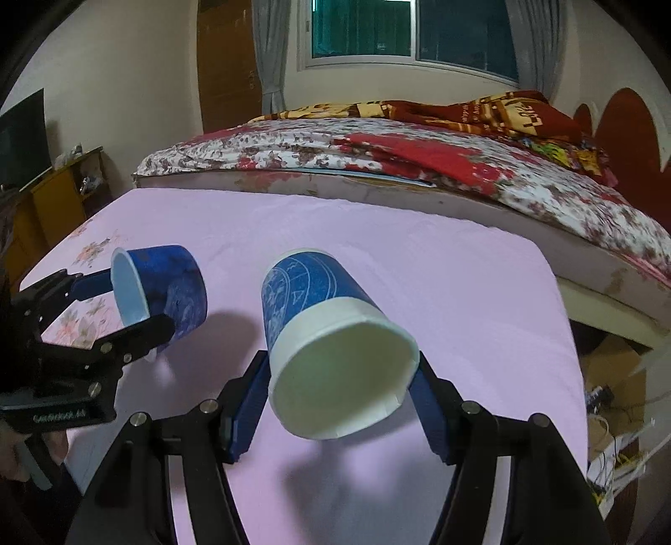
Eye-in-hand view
**Could you check if the surface at (320, 263) is closer to the camera than 300 mm? Yes or no?**
yes

**Estimate how far from the lens the surface at (320, 400) is.**
104 mm

**How long would a straight line from the surface at (365, 184) to the surface at (292, 428) be?**
431 mm

**Could you work out the distance between the surface at (152, 278) and the surface at (162, 291)?**
10 mm

**Order the surface at (365, 184) and the surface at (152, 278) by distance to the camera: which is closest?**
the surface at (152, 278)

**distance from camera to the surface at (308, 340)?**
81 mm

**Please determine whether the surface at (292, 428) is closer to the camera than the surface at (162, 291). Yes or no?**
yes

**Tell me how far it is between the surface at (308, 340) and the surface at (320, 263).**
52 mm

